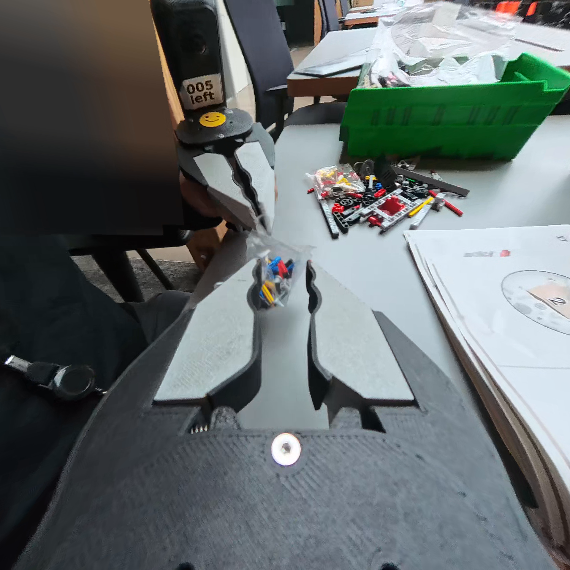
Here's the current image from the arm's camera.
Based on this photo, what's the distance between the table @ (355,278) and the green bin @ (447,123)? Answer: 32.1cm or so.
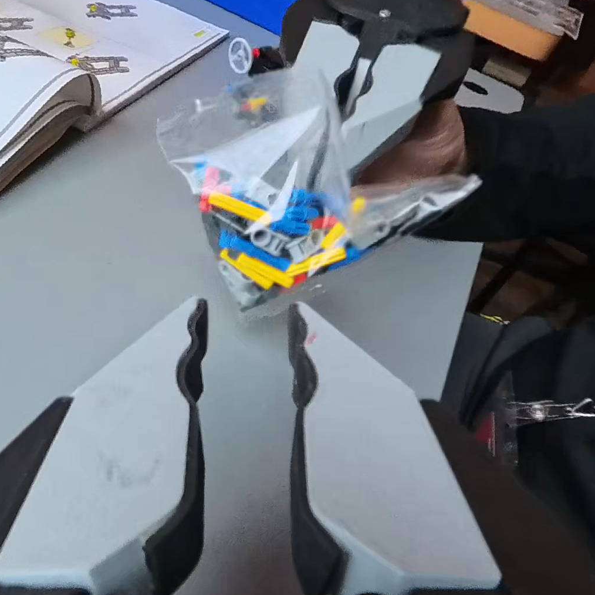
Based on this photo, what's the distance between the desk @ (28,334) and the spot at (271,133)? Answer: 13.2cm or so.
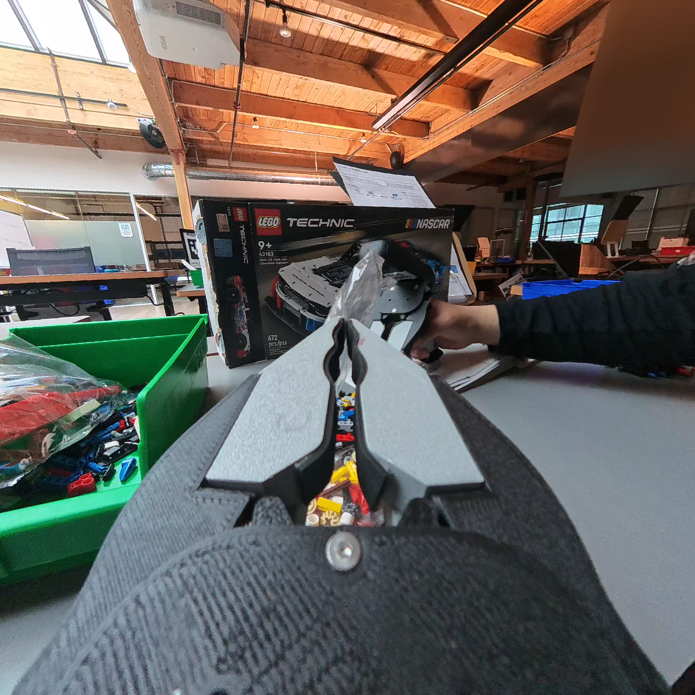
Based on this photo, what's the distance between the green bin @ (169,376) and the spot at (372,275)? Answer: 15.3cm or so.
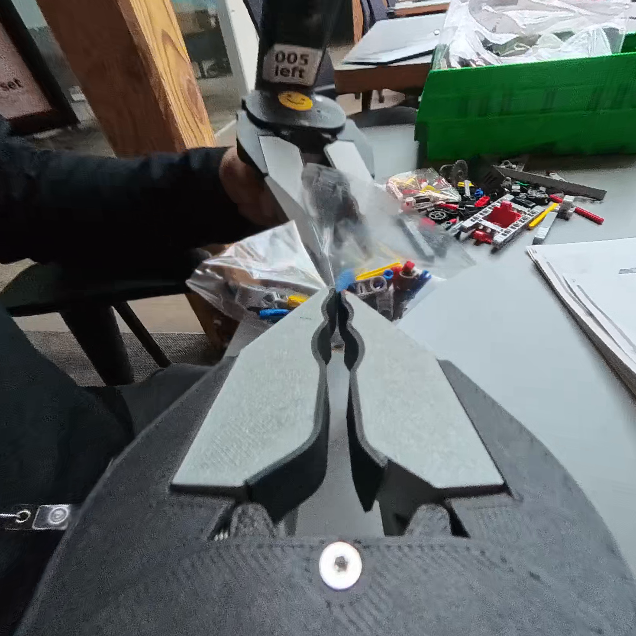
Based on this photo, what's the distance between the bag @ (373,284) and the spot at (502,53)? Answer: 57.3cm or so.
